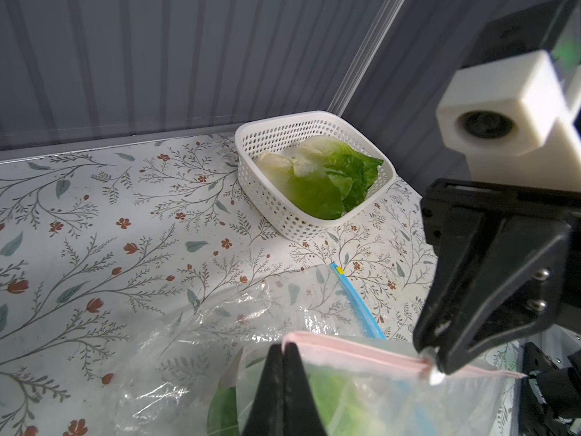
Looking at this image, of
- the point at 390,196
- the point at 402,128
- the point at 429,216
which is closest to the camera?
the point at 429,216

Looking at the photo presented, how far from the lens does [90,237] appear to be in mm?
300

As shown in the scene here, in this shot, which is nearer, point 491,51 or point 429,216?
point 491,51

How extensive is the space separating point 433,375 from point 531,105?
0.366 feet

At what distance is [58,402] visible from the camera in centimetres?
20.9

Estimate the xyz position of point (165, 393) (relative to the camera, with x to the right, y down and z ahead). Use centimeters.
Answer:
(-12.7, 16.7, 24.4)

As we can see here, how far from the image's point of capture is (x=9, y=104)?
1.008 feet

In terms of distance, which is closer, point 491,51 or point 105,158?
point 491,51

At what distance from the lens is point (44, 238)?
0.28m

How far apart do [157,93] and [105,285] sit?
1.057 feet

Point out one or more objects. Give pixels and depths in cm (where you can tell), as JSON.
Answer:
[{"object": "pink zip strip", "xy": [355, 351]}, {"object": "white basket", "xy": [273, 132], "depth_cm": 50.1}]

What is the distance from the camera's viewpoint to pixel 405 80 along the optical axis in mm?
707

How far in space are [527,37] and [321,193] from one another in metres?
0.31

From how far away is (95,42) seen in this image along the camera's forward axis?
32.5cm

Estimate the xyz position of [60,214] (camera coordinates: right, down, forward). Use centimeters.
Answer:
(-29.5, -0.4, 30.0)

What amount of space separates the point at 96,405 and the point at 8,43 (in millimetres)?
389

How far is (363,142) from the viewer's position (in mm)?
597

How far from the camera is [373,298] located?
1.412ft
